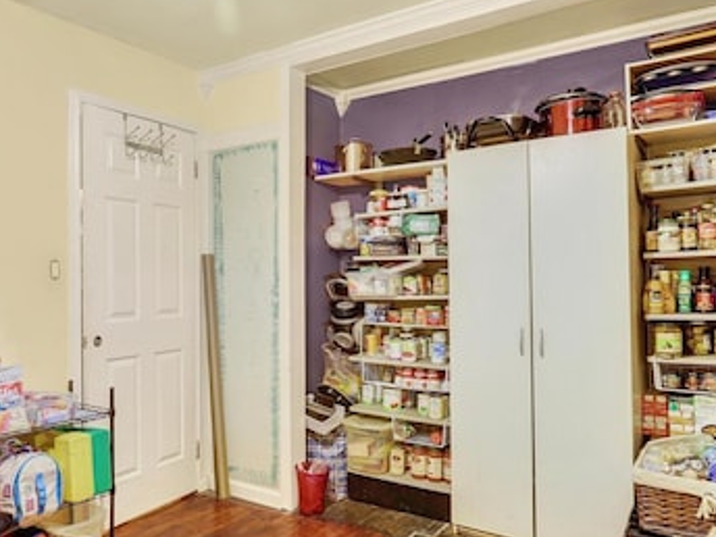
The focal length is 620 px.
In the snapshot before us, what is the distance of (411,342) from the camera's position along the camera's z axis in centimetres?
367

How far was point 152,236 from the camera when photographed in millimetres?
3401

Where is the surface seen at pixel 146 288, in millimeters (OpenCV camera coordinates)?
(-1197, 112, 3351)

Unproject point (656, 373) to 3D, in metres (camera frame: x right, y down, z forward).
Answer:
(1.37, 0.50, 3.07)

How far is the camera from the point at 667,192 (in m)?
3.13

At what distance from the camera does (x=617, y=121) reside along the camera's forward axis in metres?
3.10

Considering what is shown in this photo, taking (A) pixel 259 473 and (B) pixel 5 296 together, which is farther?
(A) pixel 259 473

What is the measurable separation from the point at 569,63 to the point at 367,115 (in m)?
1.25

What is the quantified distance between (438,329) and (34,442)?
7.35 feet

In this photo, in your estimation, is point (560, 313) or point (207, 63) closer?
point (560, 313)

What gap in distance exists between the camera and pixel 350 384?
3846mm

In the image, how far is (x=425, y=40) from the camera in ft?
10.7

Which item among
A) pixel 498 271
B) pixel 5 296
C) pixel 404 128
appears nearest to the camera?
pixel 5 296

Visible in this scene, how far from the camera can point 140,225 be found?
332cm

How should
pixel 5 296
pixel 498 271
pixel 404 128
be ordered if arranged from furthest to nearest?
pixel 404 128, pixel 498 271, pixel 5 296

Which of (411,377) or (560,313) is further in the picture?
(411,377)

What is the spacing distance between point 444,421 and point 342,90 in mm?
2250

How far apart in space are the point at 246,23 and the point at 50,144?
3.82ft

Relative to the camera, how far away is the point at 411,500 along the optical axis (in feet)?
11.4

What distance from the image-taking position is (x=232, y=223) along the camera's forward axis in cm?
371

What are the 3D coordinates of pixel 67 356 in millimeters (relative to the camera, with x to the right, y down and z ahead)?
(-1459, 444, 2924)

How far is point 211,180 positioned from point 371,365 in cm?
152

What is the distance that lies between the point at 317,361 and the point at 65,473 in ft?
5.82
